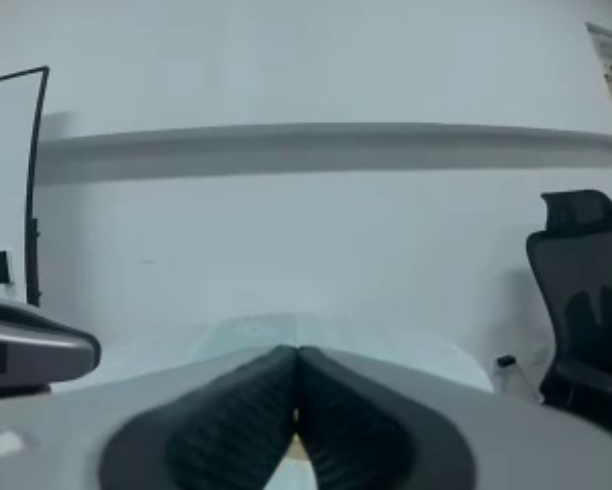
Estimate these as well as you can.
> Would the surface at 404,43 be more than 70 cm from the camera in this shot? True or false?
true
> Estimate how far from the lens the surface at 417,295 is. (Unit: cm)
approx. 131.5 cm
> Given 200 cm, is the surface at 49,288 nearer the camera than that? True or false?
true
> The surface at 35,292 or the surface at 149,239: which one is farther away from the camera?
the surface at 149,239
